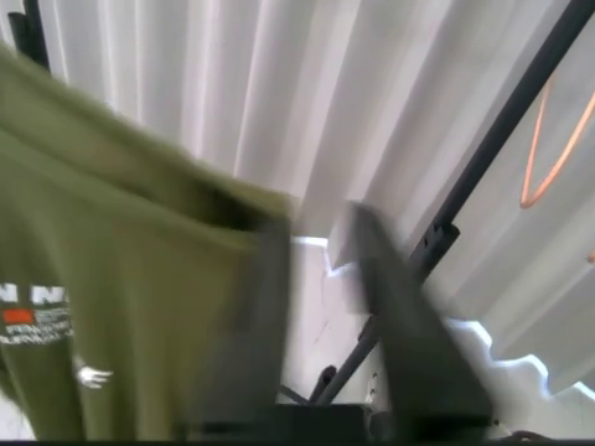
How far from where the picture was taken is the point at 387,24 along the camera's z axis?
97.8cm

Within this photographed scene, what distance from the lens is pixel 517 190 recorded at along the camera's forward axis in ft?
3.403

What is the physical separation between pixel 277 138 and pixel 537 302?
0.918 meters

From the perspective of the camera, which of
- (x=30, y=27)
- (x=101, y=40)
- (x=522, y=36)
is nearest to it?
(x=30, y=27)

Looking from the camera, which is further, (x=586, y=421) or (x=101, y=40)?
(x=101, y=40)

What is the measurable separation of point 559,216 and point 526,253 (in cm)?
14.1

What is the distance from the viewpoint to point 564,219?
3.411 ft

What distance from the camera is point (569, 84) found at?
2.894 ft

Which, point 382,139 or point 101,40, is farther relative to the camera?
point 101,40

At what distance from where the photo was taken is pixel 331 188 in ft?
4.272

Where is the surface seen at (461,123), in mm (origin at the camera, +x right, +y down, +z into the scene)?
(411, -251, 1011)

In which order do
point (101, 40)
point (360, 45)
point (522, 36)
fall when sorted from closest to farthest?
point (522, 36)
point (360, 45)
point (101, 40)

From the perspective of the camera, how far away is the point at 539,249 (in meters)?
1.112

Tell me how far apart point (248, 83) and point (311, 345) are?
32.13 inches

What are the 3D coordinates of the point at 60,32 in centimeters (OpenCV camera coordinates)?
(-88.2, -70.8, 145.3)

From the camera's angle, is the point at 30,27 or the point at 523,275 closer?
the point at 30,27

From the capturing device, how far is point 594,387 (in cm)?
126.2

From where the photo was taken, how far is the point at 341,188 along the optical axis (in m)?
1.290

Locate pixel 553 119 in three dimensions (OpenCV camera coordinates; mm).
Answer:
(591, -239, 931)

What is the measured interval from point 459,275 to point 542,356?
1.235 ft

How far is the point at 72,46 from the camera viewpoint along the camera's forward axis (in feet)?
4.844

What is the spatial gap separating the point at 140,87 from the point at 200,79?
234 mm

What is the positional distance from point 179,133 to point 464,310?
1.188 meters
